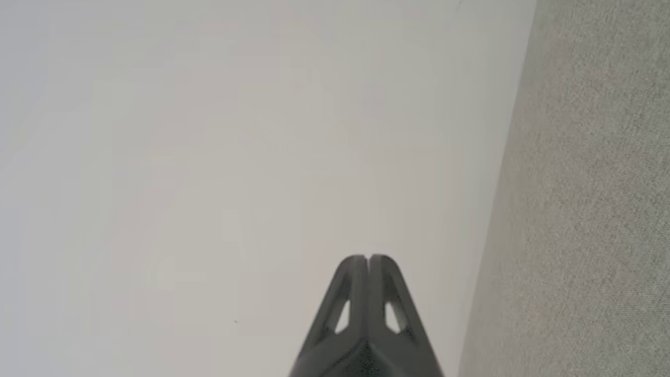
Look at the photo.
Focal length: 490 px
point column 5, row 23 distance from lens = 52.7 cm.
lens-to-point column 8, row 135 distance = 56.9 cm.
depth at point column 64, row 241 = 62.5 cm.
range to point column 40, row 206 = 60.6 cm.
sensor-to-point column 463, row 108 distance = 61.4 cm.
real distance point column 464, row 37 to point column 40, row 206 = 54.8 cm.
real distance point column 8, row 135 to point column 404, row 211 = 47.4 cm.
